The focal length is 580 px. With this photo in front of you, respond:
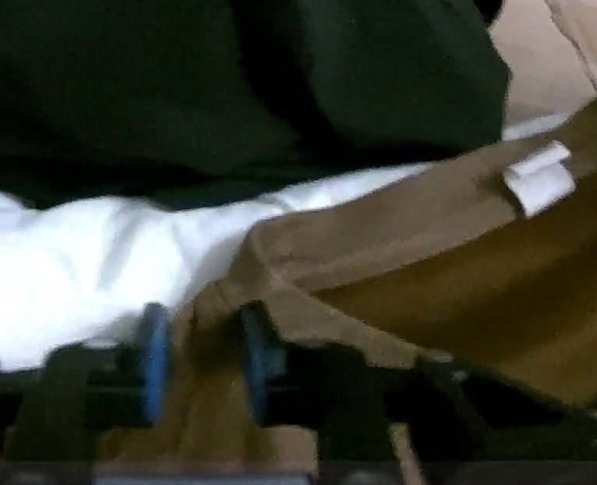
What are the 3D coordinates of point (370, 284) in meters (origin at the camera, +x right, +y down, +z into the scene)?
(0.021, 0.013, 0.168)

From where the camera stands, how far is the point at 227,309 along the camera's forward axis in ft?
0.501

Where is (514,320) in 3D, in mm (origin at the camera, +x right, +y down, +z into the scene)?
(66, 24, 165)

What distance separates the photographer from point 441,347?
0.528ft

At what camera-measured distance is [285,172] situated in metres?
0.184

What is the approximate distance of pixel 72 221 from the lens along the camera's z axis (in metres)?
0.170

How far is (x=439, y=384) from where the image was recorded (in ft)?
0.286

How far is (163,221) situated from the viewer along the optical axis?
0.179 metres

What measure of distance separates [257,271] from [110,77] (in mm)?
68

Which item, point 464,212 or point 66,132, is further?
point 464,212

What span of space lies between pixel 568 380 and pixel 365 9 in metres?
0.130

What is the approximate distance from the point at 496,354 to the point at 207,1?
12.9 centimetres

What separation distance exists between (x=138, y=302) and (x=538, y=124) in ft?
0.559

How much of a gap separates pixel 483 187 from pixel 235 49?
0.092 m

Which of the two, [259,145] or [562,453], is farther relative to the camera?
[259,145]

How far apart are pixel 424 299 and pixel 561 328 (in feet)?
0.149

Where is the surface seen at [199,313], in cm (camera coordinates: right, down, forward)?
(-2.6, 1.9, 15.4)

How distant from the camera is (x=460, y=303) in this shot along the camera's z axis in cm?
16.7

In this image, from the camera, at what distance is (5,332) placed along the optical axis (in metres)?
0.143

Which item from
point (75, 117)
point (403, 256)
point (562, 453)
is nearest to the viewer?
point (562, 453)

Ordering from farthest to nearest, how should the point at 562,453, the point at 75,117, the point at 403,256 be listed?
the point at 403,256 > the point at 75,117 > the point at 562,453

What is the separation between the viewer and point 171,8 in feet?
0.470

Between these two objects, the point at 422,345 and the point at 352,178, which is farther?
the point at 352,178
